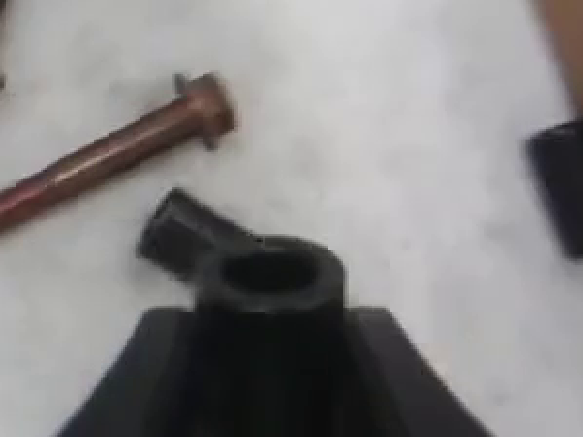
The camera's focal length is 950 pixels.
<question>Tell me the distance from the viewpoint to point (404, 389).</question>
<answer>97mm</answer>
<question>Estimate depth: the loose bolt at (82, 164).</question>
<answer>218mm</answer>
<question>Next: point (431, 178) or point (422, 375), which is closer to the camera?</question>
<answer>point (422, 375)</answer>
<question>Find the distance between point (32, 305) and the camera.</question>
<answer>227mm</answer>
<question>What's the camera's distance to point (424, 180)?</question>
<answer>250mm</answer>
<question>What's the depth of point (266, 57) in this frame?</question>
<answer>238mm</answer>
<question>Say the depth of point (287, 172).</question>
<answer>241mm</answer>
